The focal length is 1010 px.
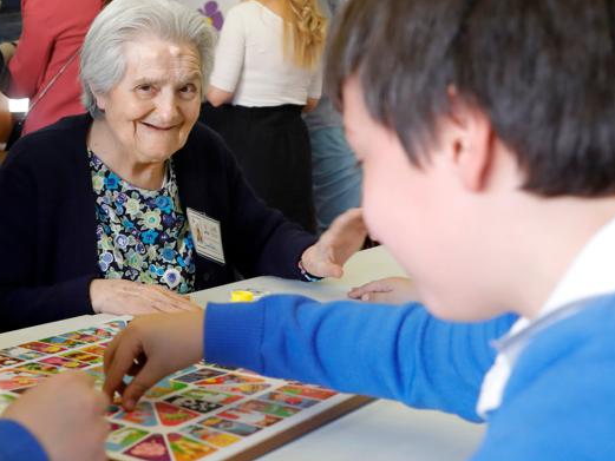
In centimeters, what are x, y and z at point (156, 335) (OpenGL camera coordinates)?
(-18, -12, -118)

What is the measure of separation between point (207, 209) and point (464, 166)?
152 centimetres

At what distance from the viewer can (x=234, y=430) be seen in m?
1.05

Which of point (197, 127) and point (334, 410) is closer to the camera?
point (334, 410)

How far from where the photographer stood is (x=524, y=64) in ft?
2.20

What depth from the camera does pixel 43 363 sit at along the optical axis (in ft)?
4.34

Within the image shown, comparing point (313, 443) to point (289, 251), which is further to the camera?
point (289, 251)

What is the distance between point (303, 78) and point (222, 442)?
2.82 m

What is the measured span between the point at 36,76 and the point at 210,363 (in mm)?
1984

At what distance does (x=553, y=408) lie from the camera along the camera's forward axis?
0.59 meters

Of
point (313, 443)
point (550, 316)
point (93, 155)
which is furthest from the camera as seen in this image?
point (93, 155)

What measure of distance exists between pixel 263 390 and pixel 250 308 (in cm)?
12

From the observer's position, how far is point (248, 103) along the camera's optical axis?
3.69m

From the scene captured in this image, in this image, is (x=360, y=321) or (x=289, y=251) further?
(x=289, y=251)

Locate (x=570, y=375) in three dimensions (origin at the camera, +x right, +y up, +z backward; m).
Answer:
(0.15, -0.08, -0.61)

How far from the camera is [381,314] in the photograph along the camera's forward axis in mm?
1235

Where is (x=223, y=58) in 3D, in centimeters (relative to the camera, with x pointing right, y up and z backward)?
(-31, 63, -367)

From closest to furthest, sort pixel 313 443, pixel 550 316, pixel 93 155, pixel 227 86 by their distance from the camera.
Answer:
pixel 550 316, pixel 313 443, pixel 93 155, pixel 227 86

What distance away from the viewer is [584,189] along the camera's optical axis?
71cm

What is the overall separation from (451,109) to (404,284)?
3.69 feet

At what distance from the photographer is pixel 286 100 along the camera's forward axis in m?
3.71

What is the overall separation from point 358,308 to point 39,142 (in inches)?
39.7

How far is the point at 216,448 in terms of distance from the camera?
1.00 metres
